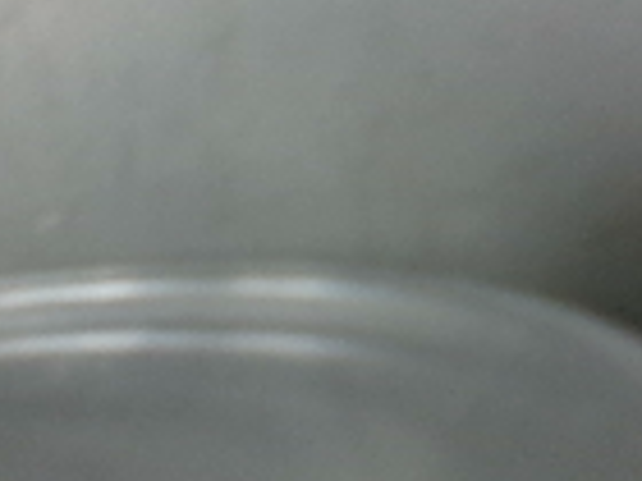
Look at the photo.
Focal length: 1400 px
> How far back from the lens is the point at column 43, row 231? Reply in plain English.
The point at column 43, row 231 appears at a camera distance of 79 mm.
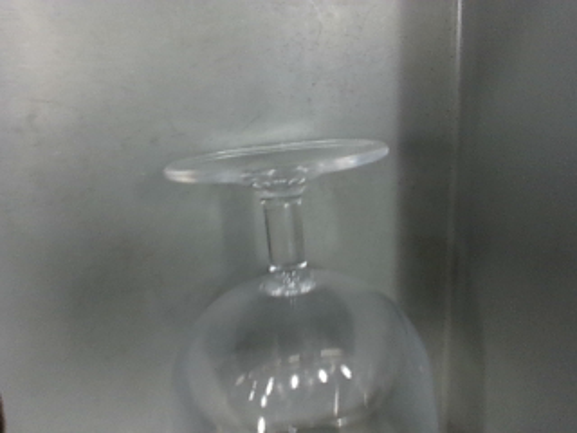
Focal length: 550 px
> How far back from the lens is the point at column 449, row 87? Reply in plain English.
The point at column 449, row 87 appears at a camera distance of 210 mm.
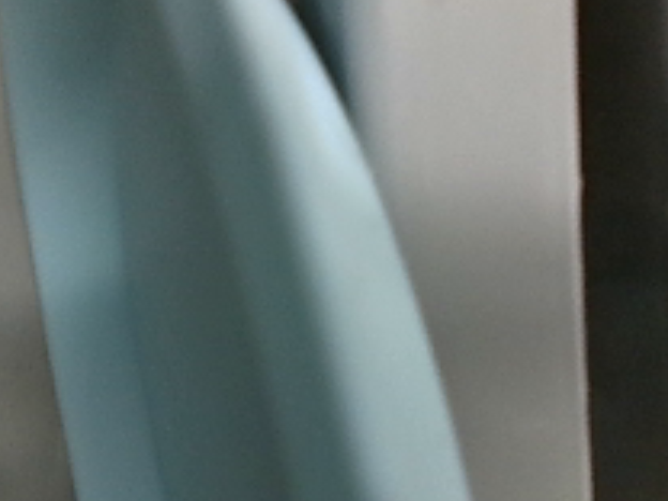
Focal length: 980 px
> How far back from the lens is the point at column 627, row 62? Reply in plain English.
The point at column 627, row 62 appears at a camera distance of 80 mm.
